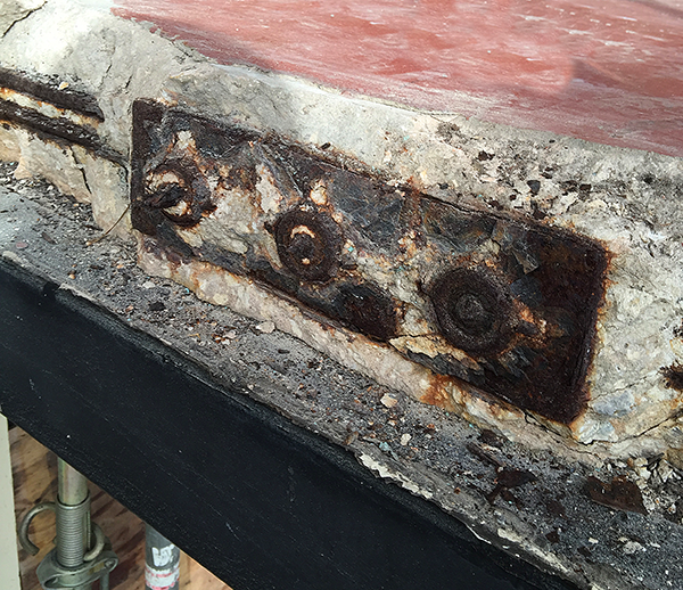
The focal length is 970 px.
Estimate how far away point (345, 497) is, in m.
0.52
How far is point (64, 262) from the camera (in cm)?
65.9
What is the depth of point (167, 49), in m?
0.62
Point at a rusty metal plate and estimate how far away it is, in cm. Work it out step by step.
Pixel: (377, 257)
Edges: (134, 152), (589, 346)
Apparent span = √((589 − 134)² + (346 − 152)²) = 495 px
Real span ≈ 27.4 cm
Depth = focal length × real span / apparent span = 970 × 27.4 / 495 = 53.7 cm
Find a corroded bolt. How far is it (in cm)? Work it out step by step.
Pixel: (472, 310)
Edges: (446, 271), (500, 350)
Apparent span = √((500 − 446)² + (350 − 271)²) = 96 px
Real span ≈ 5.0 cm
Depth = focal length × real span / apparent span = 970 × 5.0 / 96 = 50.5 cm
